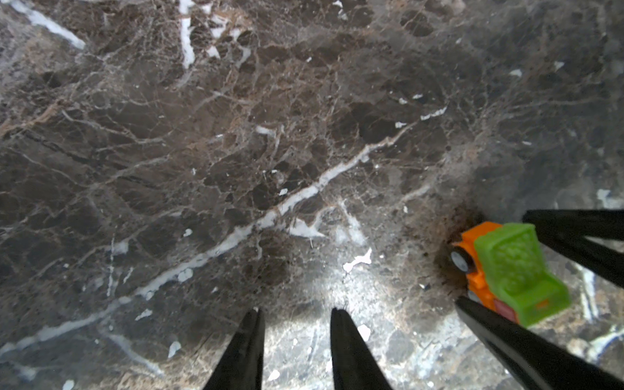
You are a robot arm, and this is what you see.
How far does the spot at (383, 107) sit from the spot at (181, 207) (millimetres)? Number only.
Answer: 125
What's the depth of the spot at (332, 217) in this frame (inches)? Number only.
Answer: 5.5
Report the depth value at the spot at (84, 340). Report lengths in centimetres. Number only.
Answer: 12.1
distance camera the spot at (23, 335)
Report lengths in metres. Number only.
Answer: 0.117
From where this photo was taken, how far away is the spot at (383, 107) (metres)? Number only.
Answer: 0.142
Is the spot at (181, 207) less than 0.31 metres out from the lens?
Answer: Yes
